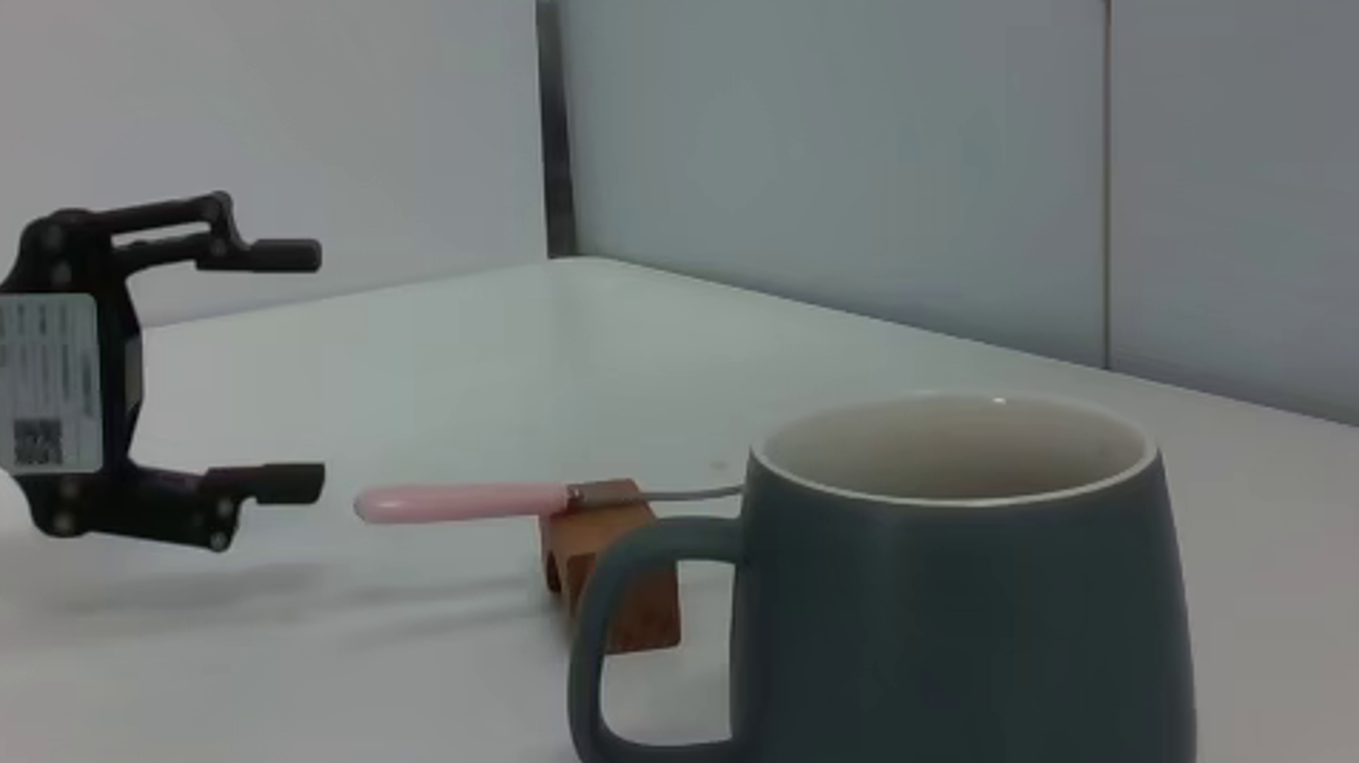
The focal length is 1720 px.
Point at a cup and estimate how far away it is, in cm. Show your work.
Location: (958, 755)
Edge pixels: (571, 666), (1189, 666)
Size in pixels = 1189 - 571 = 618 px
Physical size ≈ 11.8 cm
Depth = focal length · physical size / size in pixels = 1720 · 11.8 / 618 = 32.8 cm
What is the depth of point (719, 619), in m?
0.481
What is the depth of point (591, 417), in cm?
69.8
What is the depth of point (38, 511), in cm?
47.8
